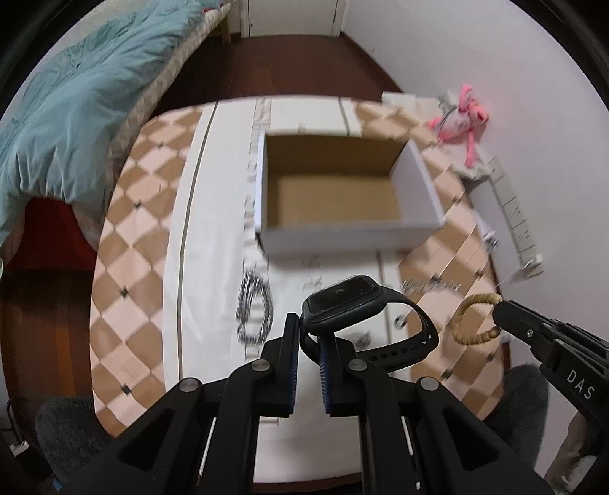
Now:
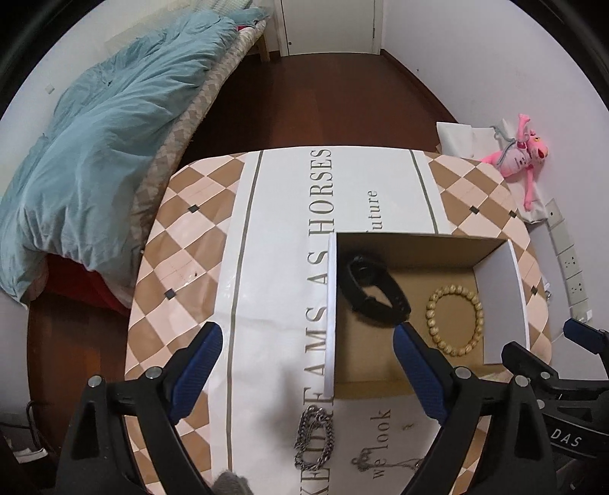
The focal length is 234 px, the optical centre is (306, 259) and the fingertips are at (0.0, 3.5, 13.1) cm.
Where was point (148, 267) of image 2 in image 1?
[120, 193]
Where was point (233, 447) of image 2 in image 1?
[183, 327]
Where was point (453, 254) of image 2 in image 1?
[368, 158]
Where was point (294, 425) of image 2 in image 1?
[235, 293]
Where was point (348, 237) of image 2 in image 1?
[275, 139]
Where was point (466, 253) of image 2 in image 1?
[379, 156]
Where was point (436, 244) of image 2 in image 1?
[350, 147]
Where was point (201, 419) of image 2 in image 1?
[155, 304]
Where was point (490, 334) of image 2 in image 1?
[408, 220]
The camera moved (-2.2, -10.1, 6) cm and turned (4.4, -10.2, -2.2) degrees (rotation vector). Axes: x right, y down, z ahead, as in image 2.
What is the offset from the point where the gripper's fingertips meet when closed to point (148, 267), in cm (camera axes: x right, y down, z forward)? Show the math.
Match in image 1: (120, 193)
Lens distortion: too large to triangulate
Depth by eye ≈ 25.4 cm
Right of the camera ≈ -20.5 cm
Down from the camera ≈ 1.1 cm
Offset = (right, down, depth) − fingertips = (-20.5, 1.1, 25.4) − (0.0, 3.5, 13.1) = (-20.5, -2.4, 12.3) cm
Would the fingertips close on that exact spot? no
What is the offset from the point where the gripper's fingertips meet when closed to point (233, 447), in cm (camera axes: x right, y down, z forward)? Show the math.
Match in image 1: (183, 327)
Lens distortion: too large to triangulate
Depth by eye ≈ 16.8 cm
Right of the camera ≈ -7.2 cm
Down from the camera ≈ 18.7 cm
Offset = (right, down, depth) − fingertips = (-7.2, 18.7, 16.8) − (0.0, 3.5, 13.1) = (-7.2, 15.2, 3.7) cm
Would the fingertips close on that exact spot? no
